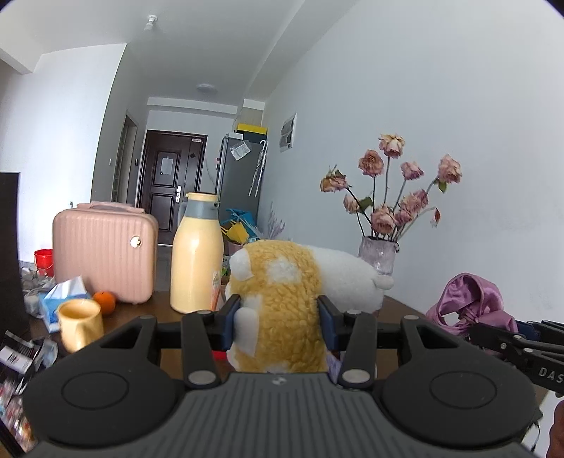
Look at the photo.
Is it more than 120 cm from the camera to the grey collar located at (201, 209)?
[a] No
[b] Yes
a

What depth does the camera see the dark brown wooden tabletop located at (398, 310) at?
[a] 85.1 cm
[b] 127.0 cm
a

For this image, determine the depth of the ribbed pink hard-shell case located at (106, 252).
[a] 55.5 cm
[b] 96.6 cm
a

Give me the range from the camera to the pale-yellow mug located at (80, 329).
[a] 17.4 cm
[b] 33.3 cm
b

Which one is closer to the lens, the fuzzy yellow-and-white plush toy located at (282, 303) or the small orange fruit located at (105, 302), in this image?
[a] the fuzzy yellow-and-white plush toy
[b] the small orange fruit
a

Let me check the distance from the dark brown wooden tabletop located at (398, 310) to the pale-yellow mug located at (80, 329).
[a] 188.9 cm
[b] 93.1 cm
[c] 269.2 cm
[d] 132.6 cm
b

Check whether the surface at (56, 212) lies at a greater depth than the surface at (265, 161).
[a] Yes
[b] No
b

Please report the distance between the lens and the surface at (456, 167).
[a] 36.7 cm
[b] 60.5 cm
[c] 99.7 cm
b

